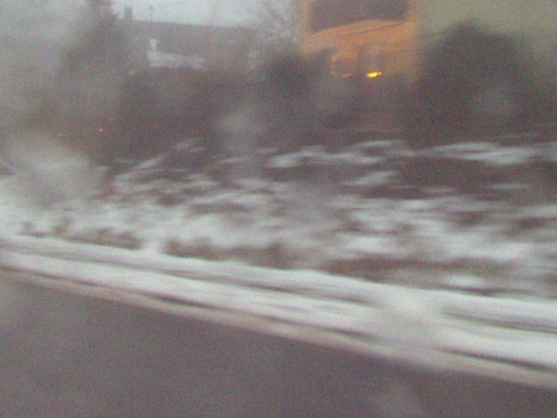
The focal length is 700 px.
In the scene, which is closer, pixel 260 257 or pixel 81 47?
pixel 260 257

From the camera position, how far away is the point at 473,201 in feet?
26.0

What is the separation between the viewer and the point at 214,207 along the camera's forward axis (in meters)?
10.5

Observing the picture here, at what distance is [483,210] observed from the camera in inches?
302

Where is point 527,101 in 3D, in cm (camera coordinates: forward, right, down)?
(837, 302, -126)

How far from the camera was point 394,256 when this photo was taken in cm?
784

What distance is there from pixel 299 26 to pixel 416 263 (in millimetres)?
23504

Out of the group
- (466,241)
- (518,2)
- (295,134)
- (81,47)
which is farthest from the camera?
(81,47)

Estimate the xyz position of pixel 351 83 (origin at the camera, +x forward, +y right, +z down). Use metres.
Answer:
(10.10, 1.07, -1.77)

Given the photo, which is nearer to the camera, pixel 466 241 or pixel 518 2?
pixel 466 241

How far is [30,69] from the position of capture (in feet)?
213

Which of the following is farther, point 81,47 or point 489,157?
point 81,47

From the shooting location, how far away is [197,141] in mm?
12034

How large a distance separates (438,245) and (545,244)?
3.58ft

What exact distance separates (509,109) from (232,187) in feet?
13.9

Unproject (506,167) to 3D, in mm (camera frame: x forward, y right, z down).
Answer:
(7828, 2566, -456)

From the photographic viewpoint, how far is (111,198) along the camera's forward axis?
12.6 m

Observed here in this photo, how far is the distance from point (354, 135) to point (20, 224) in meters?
7.13

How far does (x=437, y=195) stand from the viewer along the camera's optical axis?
27.3 feet

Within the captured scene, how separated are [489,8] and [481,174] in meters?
15.8

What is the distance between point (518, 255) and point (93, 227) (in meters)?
7.29

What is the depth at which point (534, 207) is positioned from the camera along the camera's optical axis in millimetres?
7380

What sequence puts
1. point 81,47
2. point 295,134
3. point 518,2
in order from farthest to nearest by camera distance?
point 81,47, point 518,2, point 295,134
